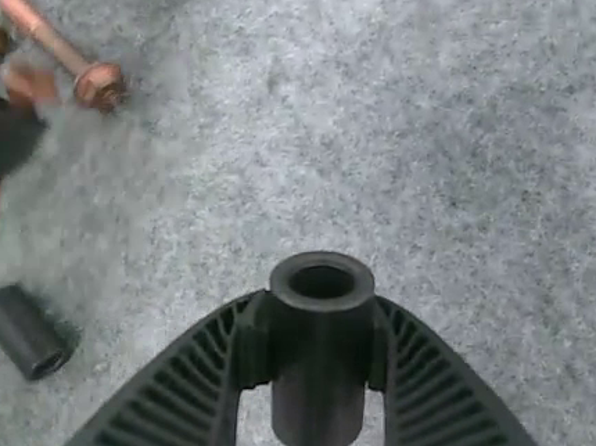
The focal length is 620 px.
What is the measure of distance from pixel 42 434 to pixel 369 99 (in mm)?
173

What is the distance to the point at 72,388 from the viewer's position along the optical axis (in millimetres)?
243

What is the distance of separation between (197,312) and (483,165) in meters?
0.12

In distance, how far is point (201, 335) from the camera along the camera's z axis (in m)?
0.12

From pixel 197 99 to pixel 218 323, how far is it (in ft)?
0.48

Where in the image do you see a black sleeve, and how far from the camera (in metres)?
(318,381), 0.121 metres

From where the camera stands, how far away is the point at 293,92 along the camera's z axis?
23.7 centimetres

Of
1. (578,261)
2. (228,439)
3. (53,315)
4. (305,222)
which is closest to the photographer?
(228,439)

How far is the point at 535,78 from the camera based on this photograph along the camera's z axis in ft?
0.70

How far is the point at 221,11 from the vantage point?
25.0 centimetres

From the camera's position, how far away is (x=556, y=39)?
0.703ft

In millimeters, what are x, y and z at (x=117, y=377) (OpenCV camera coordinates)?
(-66, 57, 240)

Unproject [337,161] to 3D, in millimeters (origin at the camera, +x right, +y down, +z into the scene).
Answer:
(14, -23, 229)

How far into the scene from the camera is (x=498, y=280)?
20.8 cm

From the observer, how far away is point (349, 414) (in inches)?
5.07

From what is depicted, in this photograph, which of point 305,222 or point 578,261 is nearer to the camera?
point 578,261

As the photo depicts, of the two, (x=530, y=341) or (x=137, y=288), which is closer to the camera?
(x=530, y=341)

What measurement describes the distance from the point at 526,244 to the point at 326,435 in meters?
0.11
